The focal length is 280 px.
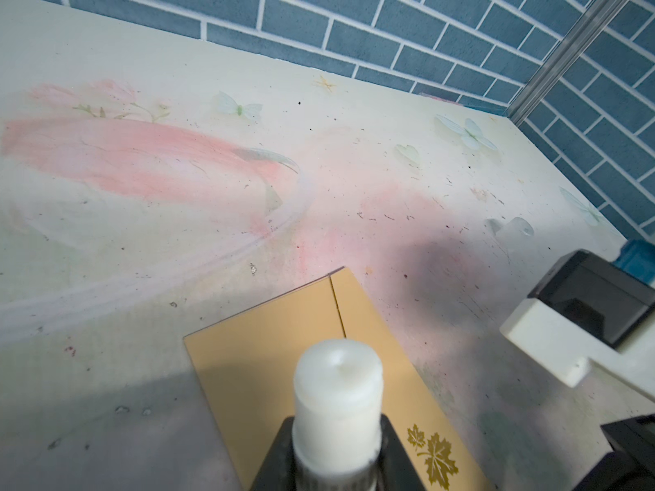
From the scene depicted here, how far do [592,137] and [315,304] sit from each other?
26.39 inches

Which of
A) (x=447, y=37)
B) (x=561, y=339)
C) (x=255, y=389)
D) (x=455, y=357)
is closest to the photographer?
(x=561, y=339)

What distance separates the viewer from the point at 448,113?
482 millimetres

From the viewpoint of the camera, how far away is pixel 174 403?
12.1cm

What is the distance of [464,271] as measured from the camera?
248 millimetres

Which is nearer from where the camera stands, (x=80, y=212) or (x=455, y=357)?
(x=80, y=212)

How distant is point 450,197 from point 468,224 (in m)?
0.038

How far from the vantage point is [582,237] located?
38.6cm

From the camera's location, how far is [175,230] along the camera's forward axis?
0.174 meters

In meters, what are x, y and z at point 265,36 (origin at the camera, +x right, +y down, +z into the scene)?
(-0.079, -0.250, 0.380)

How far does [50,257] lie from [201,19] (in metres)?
0.324

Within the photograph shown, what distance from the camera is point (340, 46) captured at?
0.419 meters

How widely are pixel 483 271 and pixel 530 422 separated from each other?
121mm

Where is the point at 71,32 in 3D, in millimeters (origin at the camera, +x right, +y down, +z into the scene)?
(-217, -169, 255)

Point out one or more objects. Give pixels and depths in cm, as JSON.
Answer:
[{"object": "envelope", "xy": [257, 353], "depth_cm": 14.5}, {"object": "white glue stick", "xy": [336, 395], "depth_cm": 6.0}]

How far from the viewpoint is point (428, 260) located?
0.240 meters

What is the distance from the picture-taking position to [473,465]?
145mm

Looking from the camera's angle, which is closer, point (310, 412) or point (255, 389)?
point (310, 412)
